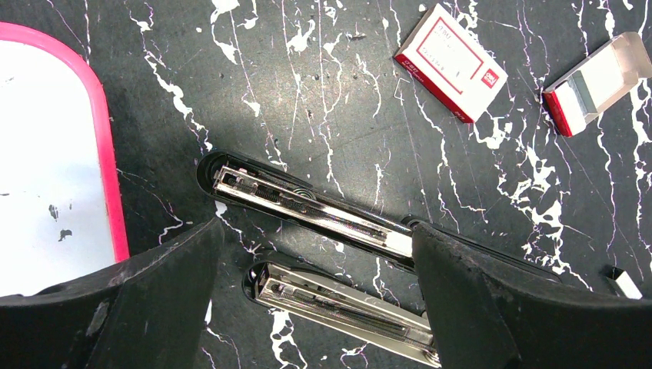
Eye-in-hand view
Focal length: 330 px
To grasp the box at column 440, row 54, the gripper must open about 4.1 cm.
The box at column 440, row 54 lies at roughly 20.5 cm from the camera.
